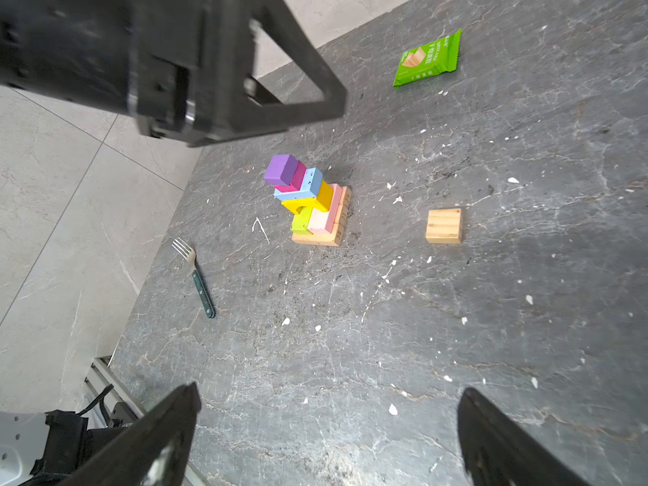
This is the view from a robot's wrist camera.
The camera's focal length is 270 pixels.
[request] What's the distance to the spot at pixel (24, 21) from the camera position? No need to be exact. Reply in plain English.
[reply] Its depth is about 4 inches.
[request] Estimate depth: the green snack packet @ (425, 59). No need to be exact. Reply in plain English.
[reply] 14 inches.
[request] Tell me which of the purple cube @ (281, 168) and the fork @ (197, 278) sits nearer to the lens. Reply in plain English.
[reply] The purple cube is the nearer one.
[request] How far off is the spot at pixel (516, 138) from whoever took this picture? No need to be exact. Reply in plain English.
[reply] Roughly 10 inches from the viewpoint.
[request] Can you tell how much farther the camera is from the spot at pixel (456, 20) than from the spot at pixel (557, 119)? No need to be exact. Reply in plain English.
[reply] Estimated 5 inches.
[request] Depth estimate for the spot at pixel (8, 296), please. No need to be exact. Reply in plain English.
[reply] 22 inches, roughly.
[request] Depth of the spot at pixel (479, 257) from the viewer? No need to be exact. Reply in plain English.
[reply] 10 inches, roughly.
